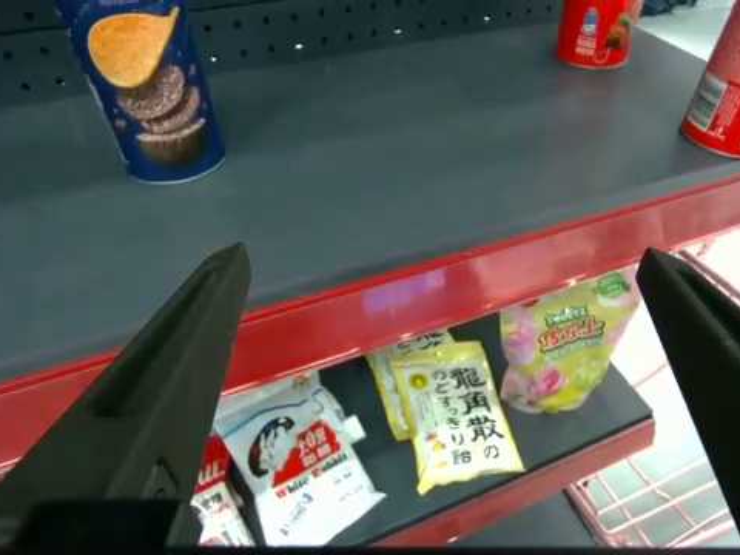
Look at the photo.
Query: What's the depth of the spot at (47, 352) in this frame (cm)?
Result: 24.3 centimeters
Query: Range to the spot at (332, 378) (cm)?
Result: 71.7 centimeters
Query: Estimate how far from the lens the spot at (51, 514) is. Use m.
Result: 0.065 meters
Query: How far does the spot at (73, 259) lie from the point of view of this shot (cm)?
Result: 29.3 centimeters
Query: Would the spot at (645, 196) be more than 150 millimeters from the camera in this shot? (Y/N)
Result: Y
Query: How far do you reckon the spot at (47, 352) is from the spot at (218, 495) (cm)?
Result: 38.4 centimeters
